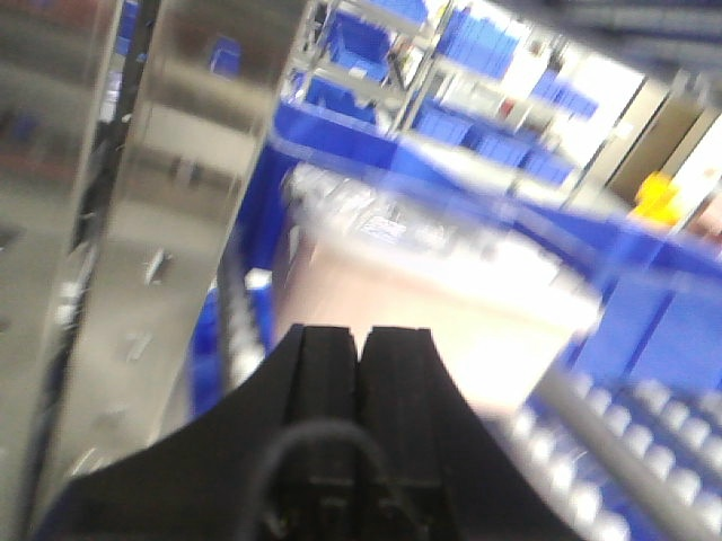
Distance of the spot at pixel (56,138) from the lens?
Depth: 20.1 centimeters.
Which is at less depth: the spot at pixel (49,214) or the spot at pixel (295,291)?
The nearer one is the spot at pixel (49,214).
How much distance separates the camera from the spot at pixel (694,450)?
That's 69.4 centimeters.
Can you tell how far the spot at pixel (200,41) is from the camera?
I'd estimate 20.8 centimeters.
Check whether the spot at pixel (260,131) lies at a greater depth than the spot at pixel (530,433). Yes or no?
no
